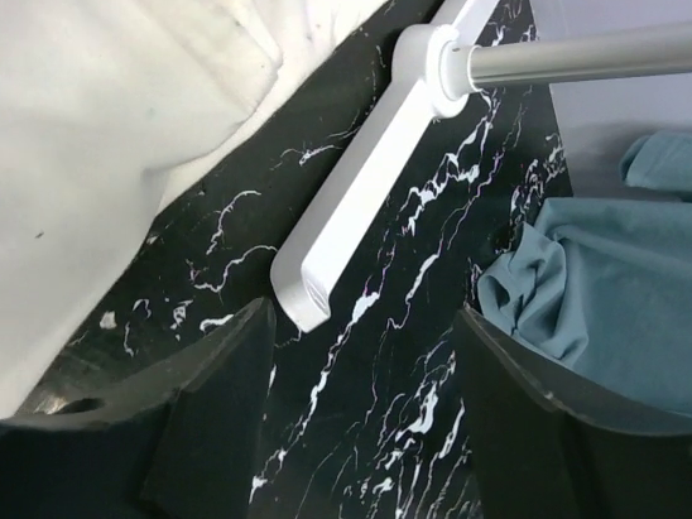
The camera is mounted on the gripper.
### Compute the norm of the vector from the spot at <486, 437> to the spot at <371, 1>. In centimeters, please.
Around 25.6 centimeters, point to point.

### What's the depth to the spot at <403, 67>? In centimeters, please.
Estimated at 29.7 centimeters.

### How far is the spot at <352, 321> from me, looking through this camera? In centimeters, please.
It's roughly 30.4 centimeters from the lens.

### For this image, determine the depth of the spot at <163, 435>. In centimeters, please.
Approximately 6.8 centimeters.

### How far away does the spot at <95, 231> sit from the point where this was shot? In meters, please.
Somewhere near 0.164 meters.

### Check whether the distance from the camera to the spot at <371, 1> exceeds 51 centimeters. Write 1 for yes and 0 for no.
0

